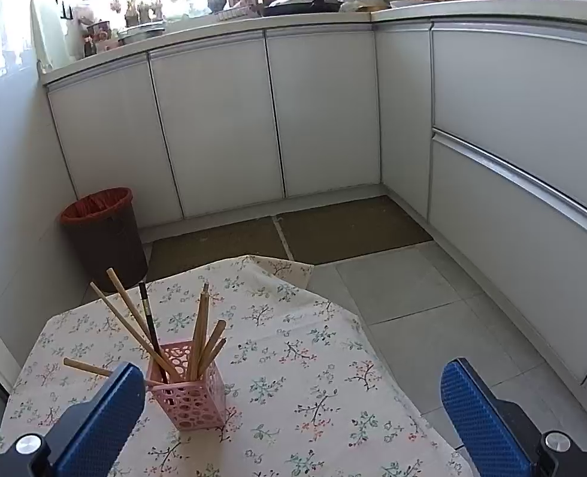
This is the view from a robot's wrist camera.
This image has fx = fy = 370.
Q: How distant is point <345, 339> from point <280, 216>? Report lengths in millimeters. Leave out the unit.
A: 995
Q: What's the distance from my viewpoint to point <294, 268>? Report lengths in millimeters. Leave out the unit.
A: 810
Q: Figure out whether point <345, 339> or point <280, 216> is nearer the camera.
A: point <345, 339>
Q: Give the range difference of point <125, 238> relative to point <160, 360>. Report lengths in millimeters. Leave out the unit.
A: 712
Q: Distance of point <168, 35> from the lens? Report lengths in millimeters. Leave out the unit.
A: 1059
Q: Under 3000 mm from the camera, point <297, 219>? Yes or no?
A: yes
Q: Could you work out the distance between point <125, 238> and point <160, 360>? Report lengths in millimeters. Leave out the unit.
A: 824
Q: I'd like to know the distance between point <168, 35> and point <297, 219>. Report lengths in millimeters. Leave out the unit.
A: 853
